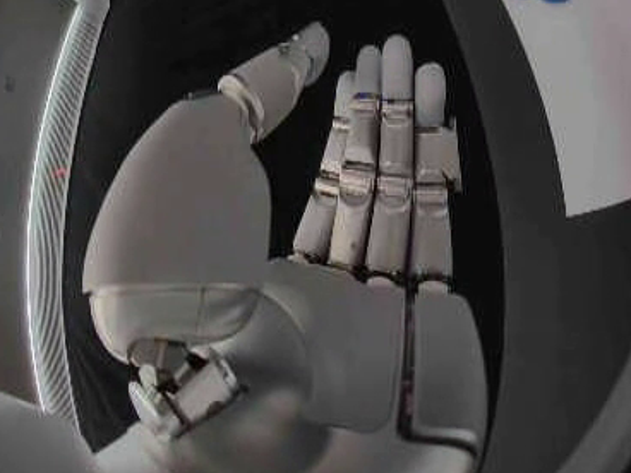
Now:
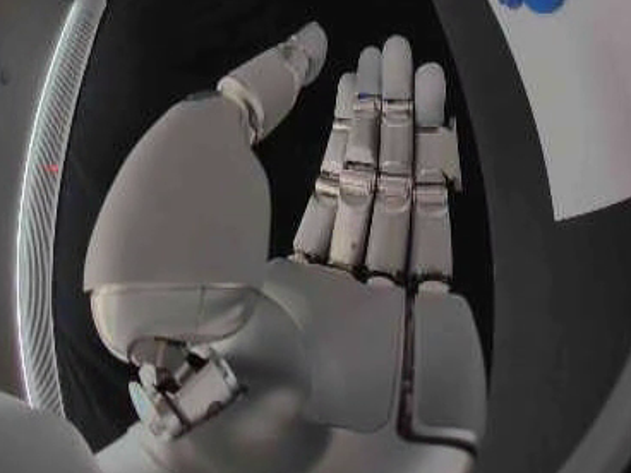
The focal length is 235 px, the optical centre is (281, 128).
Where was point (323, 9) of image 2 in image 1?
[326, 7]
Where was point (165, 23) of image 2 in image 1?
[167, 22]
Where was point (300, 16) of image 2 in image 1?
[303, 14]
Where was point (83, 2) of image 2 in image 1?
[85, 5]
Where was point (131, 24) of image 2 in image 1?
[133, 25]
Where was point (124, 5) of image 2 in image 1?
[126, 6]
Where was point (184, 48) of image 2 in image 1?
[186, 48]
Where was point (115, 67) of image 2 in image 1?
[119, 69]
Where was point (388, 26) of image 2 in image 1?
[390, 23]
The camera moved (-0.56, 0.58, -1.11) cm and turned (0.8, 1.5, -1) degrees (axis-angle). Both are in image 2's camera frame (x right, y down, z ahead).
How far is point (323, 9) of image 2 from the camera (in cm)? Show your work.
In image 1: (326, 7)
Lens distortion: too large to triangulate
Depth by eye ≈ 70.1 cm
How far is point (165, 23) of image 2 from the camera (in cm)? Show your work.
In image 1: (167, 22)
Lens distortion: too large to triangulate
Depth by eye ≈ 99.6 cm
